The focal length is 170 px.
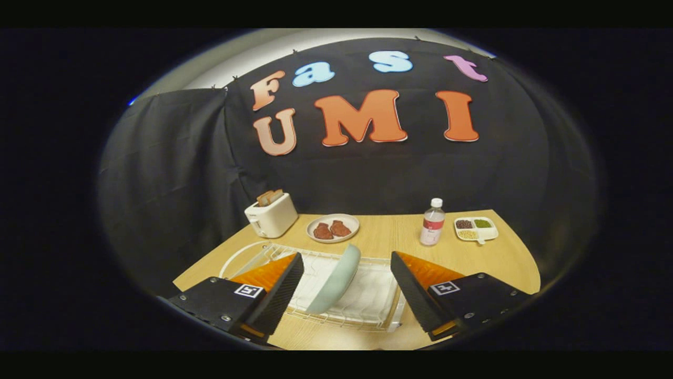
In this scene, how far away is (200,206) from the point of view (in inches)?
29.50

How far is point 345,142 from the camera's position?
2.026 feet

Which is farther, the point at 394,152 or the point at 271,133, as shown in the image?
the point at 271,133

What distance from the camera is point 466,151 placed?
496 mm

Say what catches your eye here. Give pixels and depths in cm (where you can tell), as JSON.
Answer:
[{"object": "white wire dish rack", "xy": [368, 308]}, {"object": "pale green plate", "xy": [336, 281]}, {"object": "table", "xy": [505, 258]}, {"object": "clear water bottle", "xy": [432, 222]}, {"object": "white toaster", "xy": [271, 215], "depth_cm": 57.8}]

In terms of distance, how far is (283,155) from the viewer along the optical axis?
0.72 m

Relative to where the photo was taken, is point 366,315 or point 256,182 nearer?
point 366,315

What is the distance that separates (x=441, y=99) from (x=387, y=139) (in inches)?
11.11

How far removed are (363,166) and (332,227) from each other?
0.29m

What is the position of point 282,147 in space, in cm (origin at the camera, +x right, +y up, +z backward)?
(-26.4, 25.2, -70.8)

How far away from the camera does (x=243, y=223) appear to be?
975 mm

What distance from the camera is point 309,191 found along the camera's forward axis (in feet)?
2.51

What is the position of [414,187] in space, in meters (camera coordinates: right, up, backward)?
(0.279, 0.041, -0.620)

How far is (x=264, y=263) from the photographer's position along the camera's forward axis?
47.3 centimetres

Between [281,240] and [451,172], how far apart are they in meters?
0.71

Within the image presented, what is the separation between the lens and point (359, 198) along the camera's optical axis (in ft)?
2.33

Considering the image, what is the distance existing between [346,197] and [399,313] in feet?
1.80

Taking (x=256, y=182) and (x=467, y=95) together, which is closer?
(x=467, y=95)
